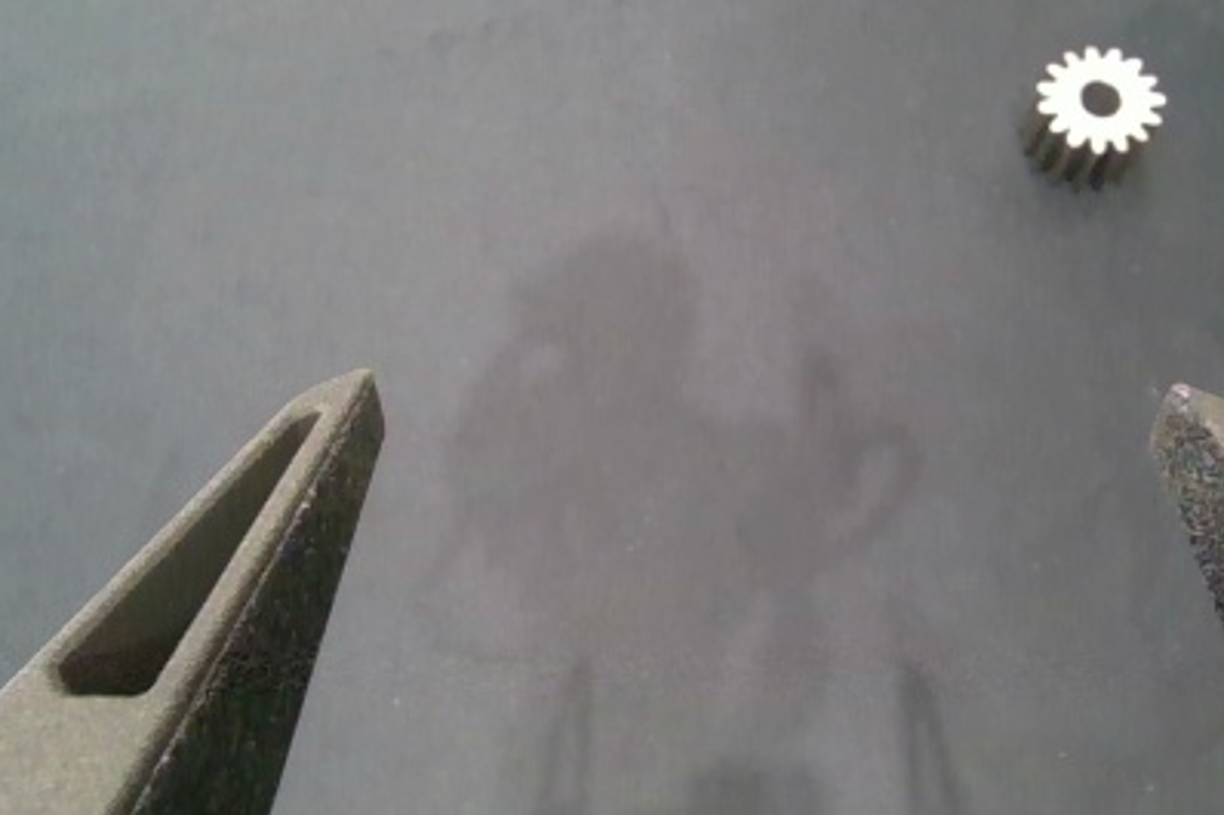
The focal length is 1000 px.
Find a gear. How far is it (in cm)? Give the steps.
Position in the image: (1099, 99)
Opposite edges: (1067, 180), (1121, 53)
Apparent size = √((1121 − 1067)² + (180 − 53)²) = 138 px
True size ≈ 4.6 cm
Depth = focal length × true size ÷ apparent size = 1000 × 4.6 ÷ 138 = 33.3 cm
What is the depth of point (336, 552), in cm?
10.9
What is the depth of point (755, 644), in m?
0.325
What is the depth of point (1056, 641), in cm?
32.2
